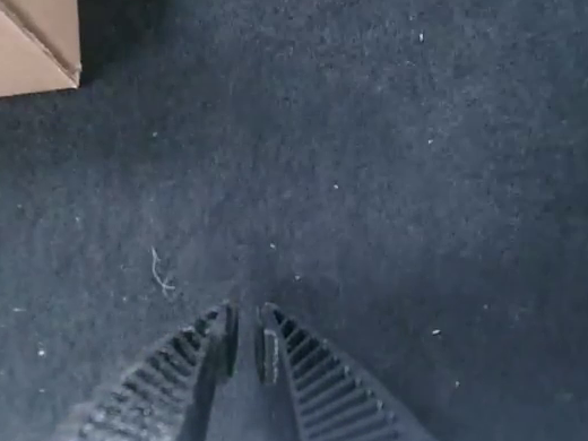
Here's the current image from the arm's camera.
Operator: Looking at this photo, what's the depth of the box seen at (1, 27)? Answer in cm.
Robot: About 12.7cm.
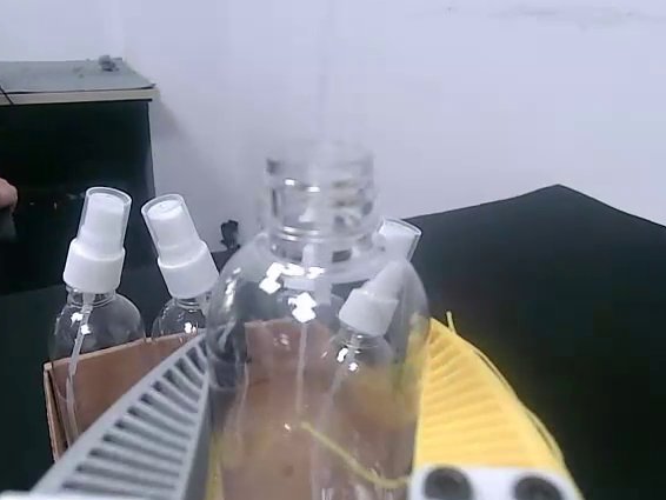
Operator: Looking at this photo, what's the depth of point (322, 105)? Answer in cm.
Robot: About 123.0cm.
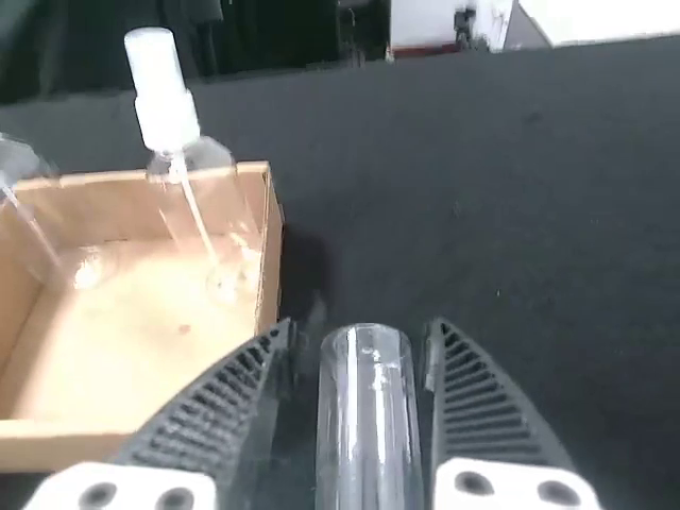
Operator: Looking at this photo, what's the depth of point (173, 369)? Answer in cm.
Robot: About 24.5cm.
